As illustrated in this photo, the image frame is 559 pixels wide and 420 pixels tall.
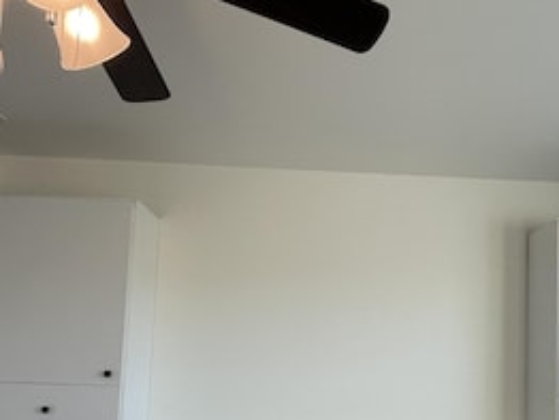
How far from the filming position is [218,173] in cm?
314

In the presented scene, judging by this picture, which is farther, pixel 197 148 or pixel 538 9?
pixel 197 148

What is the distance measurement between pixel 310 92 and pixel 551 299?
4.48ft

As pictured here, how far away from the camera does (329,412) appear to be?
9.26 feet

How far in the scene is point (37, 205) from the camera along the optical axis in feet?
9.04

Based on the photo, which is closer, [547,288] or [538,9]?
[538,9]

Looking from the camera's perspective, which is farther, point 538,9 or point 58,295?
point 58,295

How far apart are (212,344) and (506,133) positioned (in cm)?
161

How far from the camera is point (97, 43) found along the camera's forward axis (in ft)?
4.36

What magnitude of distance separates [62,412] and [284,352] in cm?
99

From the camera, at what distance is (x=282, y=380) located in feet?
9.43

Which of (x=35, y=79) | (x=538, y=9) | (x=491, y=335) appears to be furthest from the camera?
(x=491, y=335)

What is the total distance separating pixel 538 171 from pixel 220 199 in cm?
152

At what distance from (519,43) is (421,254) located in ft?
4.39

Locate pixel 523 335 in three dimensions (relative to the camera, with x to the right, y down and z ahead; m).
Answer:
(1.19, 0.61, 2.86)

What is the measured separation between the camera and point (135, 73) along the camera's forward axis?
154 centimetres

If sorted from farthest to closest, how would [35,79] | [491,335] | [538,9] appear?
[491,335] → [35,79] → [538,9]

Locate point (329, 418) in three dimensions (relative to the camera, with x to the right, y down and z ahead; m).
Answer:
(0.24, 0.99, 2.82)

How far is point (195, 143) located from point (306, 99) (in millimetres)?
712

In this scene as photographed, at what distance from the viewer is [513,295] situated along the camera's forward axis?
2.92m

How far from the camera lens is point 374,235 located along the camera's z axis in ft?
9.92

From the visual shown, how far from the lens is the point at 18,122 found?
2.77 metres

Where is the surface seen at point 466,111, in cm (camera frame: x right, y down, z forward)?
(69, -34, 233)
